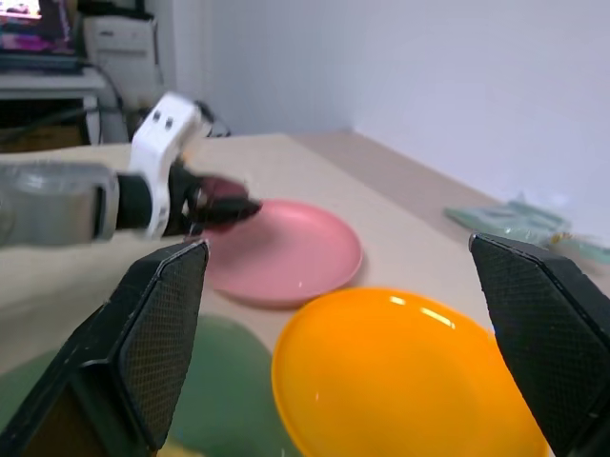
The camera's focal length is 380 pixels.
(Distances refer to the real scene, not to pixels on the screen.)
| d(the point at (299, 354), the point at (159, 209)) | 161 mm. |
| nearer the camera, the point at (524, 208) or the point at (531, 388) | The point at (531, 388). |
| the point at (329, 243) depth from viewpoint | 448 mm. |
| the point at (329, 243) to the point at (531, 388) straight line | 375 mm. |
